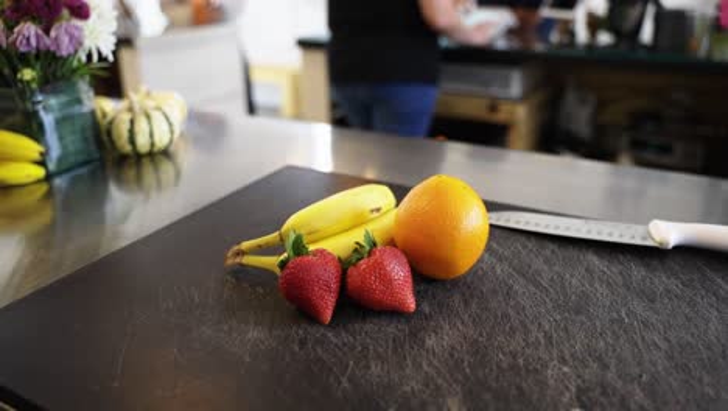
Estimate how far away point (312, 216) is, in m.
0.74
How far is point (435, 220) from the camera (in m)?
0.69
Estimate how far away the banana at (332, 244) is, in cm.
73.8
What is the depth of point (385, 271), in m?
0.64
